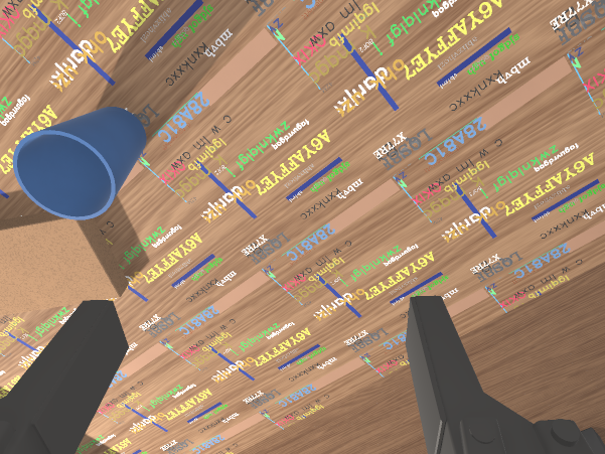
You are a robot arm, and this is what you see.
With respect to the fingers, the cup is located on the left.
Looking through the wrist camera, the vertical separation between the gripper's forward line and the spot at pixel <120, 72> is 0.4 cm up.
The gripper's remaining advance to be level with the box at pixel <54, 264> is 27.1 cm.
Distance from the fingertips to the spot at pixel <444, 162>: 33.0 cm.
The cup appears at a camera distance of 37.5 cm.
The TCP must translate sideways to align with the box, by 26.4 cm left.
